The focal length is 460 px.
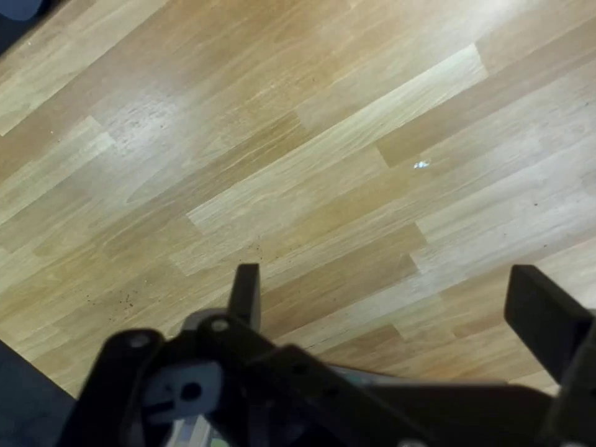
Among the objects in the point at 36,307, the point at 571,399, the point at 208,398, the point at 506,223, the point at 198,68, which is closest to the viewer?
the point at 571,399

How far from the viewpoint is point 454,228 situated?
385 millimetres

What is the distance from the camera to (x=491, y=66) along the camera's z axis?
0.32 meters

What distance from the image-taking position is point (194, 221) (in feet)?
1.28

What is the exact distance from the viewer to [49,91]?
337mm

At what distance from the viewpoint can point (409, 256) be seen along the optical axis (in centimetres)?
40.0

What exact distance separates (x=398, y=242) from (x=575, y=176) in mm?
145

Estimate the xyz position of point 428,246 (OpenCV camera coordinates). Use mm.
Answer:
(113, 20, 394)

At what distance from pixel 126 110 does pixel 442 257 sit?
0.937 ft

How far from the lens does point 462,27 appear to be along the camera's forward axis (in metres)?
0.30

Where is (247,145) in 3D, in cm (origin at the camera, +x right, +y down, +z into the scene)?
(-3.9, -6.0, 35.2)

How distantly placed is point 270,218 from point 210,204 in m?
0.05

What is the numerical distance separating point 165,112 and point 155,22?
2.43 inches

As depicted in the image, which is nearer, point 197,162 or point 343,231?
point 197,162

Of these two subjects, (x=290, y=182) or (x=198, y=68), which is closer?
(x=198, y=68)

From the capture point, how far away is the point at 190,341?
11.4cm

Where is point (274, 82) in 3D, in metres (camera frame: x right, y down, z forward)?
(-0.017, -0.101, 0.327)

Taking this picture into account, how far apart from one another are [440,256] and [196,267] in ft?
0.71

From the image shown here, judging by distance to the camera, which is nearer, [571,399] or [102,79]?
[571,399]

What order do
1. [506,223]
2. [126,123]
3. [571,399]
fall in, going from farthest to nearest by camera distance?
[506,223] → [126,123] → [571,399]

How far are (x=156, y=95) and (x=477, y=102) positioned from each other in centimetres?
23.4

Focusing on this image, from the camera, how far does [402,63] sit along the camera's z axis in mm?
318

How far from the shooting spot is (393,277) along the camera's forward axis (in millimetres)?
412
